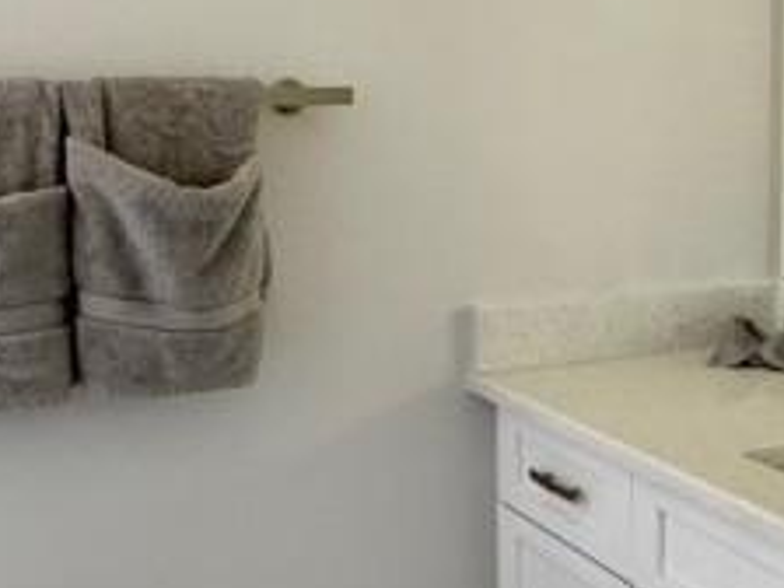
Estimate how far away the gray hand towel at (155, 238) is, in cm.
157.5
